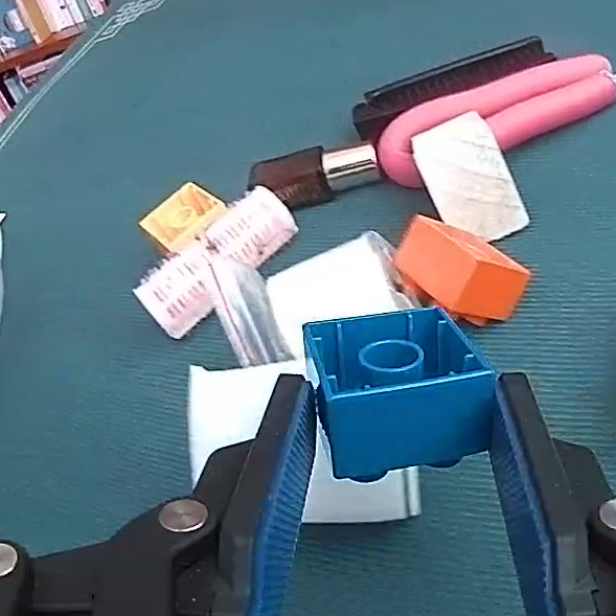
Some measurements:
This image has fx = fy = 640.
To reach the blue toy brick at pixel (403, 381), the pink looped handle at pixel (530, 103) would have to move horizontally in the image, toward the left.
The answer for where the blue toy brick at pixel (403, 381) is vertically in the image relative to the pink looped handle is down.
the pink looped handle is the destination; in depth from the camera, the blue toy brick at pixel (403, 381) goes farther
